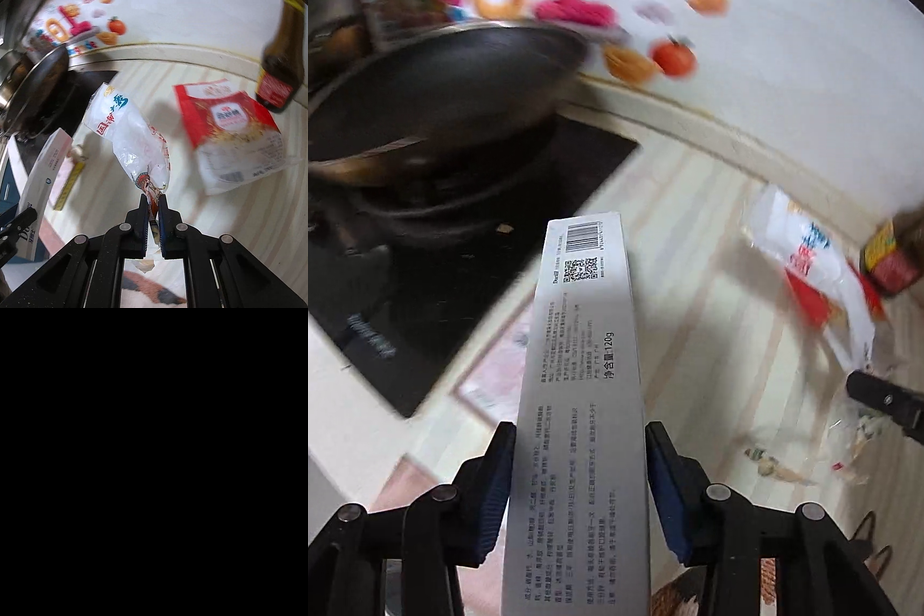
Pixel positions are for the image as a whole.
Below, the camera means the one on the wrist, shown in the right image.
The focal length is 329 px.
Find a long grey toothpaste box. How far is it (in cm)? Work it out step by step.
Location: (585, 408)
Edge pixels: (517, 421), (644, 427)
Size in the image = √((644 − 517)² + (427 − 421)²) = 127 px
Real size ≈ 4.8 cm
Depth = focal length × real size ÷ size in the image = 329 × 4.8 ÷ 127 = 12.4 cm
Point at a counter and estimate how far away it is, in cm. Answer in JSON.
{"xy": [707, 278], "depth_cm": 29.4}
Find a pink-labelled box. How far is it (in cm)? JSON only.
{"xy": [496, 375], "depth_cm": 25.3}
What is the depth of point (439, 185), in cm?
27.3
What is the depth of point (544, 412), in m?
0.123
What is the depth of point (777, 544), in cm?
6.1
